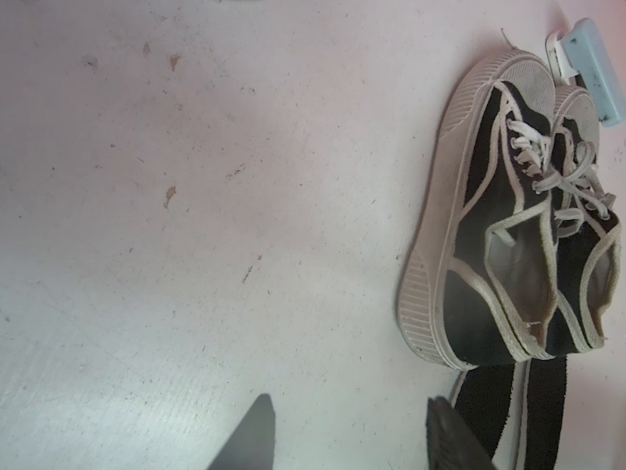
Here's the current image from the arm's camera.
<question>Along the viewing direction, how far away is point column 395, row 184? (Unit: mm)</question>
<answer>The depth is 238 mm.</answer>
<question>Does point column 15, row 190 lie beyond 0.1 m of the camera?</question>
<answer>Yes.</answer>
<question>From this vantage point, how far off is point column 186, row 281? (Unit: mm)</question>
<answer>181 mm from the camera.</answer>
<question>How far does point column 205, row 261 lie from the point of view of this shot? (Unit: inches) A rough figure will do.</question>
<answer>Roughly 7 in.</answer>
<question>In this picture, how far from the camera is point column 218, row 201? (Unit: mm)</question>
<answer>Approximately 185 mm.</answer>
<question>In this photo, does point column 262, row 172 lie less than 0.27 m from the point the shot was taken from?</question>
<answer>Yes.</answer>
